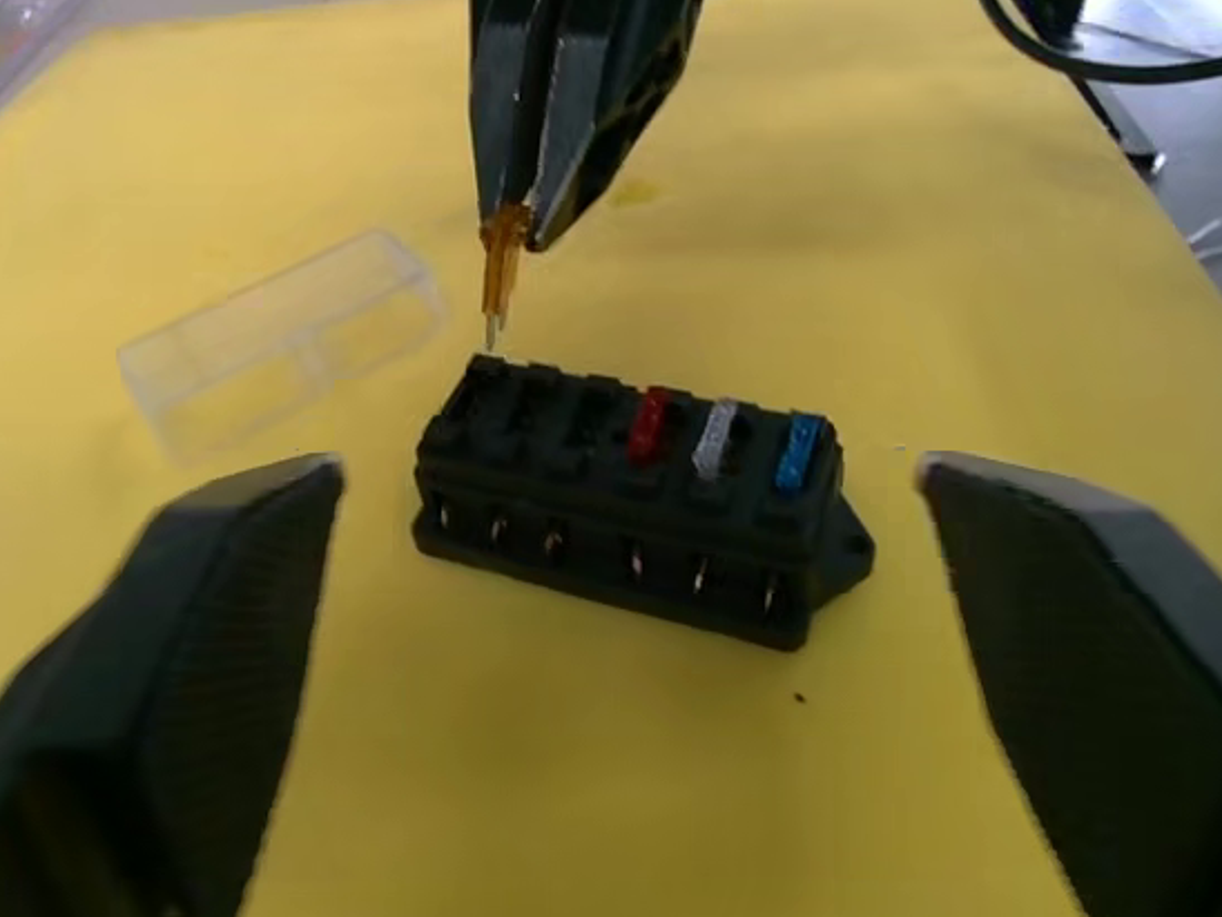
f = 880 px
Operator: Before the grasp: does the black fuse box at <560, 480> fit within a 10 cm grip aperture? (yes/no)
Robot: yes
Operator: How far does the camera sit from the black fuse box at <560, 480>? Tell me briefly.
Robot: Close to 17.9 cm.
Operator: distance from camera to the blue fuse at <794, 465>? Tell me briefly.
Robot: 17.0 cm, roughly.
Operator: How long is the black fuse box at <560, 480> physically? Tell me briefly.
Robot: Estimated 9.8 cm.
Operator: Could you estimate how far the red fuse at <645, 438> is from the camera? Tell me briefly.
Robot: It's roughly 17.8 cm from the lens.
